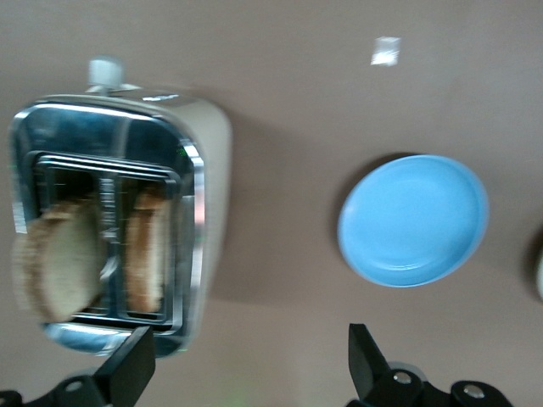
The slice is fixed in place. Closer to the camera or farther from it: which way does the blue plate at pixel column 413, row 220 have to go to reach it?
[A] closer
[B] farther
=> [A] closer
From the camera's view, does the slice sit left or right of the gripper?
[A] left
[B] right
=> [A] left
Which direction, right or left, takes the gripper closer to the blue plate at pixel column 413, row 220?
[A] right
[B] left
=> [A] right
